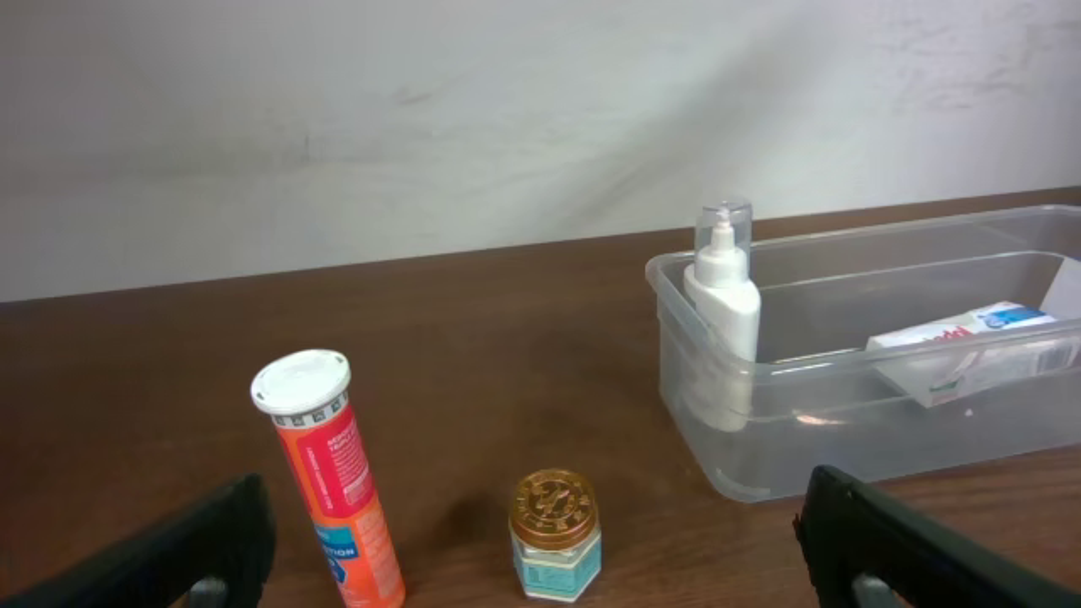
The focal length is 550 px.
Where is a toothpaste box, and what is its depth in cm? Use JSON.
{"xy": [939, 377], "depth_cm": 25.7}
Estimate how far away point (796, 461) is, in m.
0.281
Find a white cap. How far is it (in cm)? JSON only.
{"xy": [301, 380], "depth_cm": 19.7}
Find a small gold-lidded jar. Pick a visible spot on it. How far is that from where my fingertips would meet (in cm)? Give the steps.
Where the fingertips would meet: pixel (536, 499), depth ≈ 9.5 cm
Small gold-lidded jar: pixel (553, 505), depth ≈ 24.4 cm
Forward = object depth - fingertip depth = 24.4 - 9.5 = 14.9 cm
Right of the fingertips ≈ 0.6 cm
Down from the fingertips ≈ 5.5 cm
Total distance = √(forward² + right² + down²) = √(14.9² + 0.6² + 5.5²) = 15.9 cm
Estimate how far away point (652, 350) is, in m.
0.436
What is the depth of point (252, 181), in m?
0.562
